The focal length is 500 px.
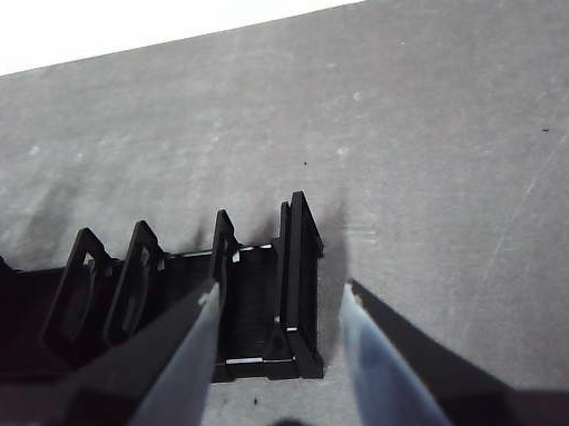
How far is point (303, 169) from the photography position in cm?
51.3

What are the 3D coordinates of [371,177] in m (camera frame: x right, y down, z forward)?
(0.084, -0.034, 0.482)

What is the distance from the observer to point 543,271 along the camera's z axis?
381 millimetres

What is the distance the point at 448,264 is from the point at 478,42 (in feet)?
0.949

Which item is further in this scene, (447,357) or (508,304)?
(508,304)

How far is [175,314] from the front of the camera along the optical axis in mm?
106

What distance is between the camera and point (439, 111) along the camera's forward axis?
20.05 inches

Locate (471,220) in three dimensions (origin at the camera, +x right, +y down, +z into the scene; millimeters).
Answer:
(157, 6, 424)

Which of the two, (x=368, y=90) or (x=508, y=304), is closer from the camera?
(x=508, y=304)

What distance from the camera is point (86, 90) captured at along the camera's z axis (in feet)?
2.356

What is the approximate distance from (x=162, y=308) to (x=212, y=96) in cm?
30.4

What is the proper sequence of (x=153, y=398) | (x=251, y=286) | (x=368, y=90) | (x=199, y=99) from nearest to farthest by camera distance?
(x=153, y=398) < (x=251, y=286) < (x=368, y=90) < (x=199, y=99)

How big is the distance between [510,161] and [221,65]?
392mm

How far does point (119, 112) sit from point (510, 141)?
475 millimetres

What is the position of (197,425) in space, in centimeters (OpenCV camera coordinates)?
(-1.8, 4.5, 10.9)

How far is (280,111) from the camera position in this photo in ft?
1.896

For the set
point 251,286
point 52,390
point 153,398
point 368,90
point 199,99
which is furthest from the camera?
point 199,99

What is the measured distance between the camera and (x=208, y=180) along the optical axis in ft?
1.774

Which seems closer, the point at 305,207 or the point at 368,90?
the point at 305,207

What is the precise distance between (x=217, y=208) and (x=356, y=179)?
14.4cm

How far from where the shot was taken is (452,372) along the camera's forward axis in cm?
8.5

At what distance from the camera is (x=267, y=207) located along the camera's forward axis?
495 millimetres

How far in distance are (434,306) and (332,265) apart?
91 millimetres
